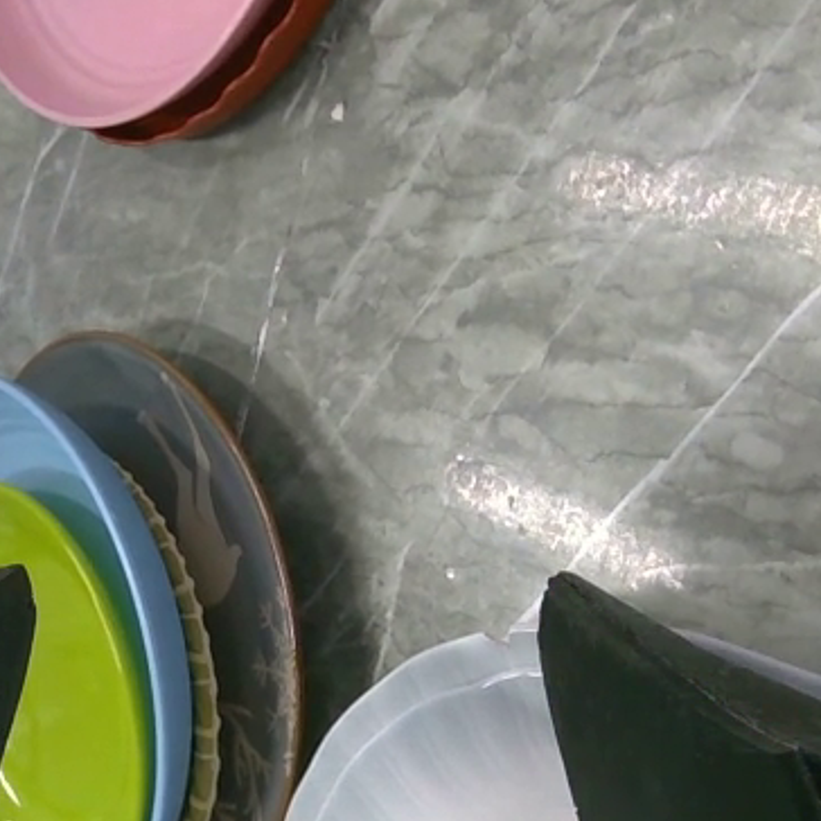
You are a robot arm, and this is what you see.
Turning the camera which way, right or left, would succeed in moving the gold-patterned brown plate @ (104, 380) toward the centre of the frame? left
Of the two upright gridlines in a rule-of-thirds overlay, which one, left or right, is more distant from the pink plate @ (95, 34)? right
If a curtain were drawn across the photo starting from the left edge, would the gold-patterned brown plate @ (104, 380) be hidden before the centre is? yes
